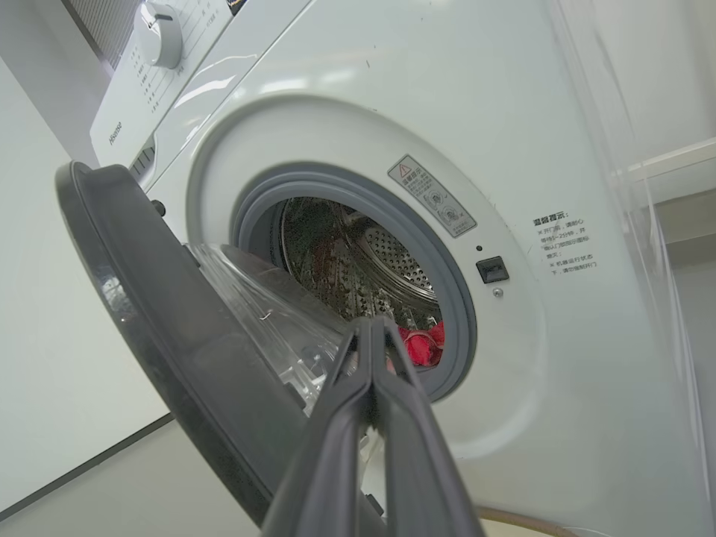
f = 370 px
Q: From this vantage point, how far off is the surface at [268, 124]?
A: About 342 millimeters from the camera.
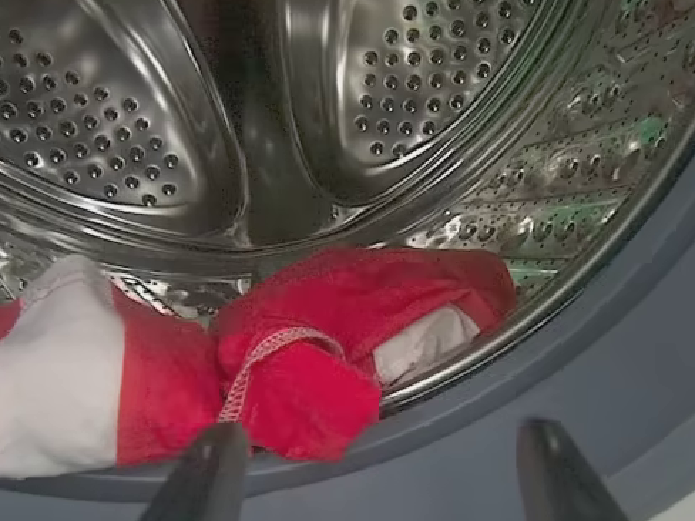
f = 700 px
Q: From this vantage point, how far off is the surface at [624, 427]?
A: About 180 millimeters from the camera.
